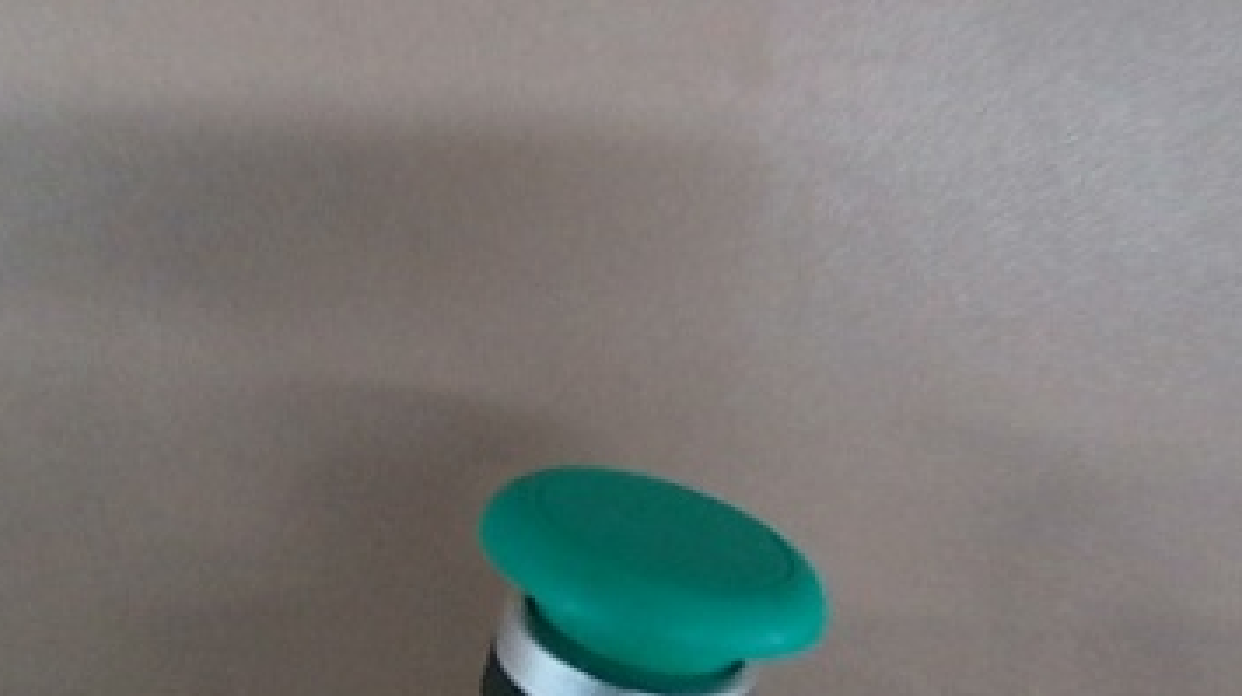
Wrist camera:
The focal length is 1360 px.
Width of the green button please. (Unit: cm) Answer in a sentence.
Answer: It's about 3.9 cm across.
What's the depth to the green button (cm)? Tell me briefly.
Answer: About 14.4 cm from the camera.
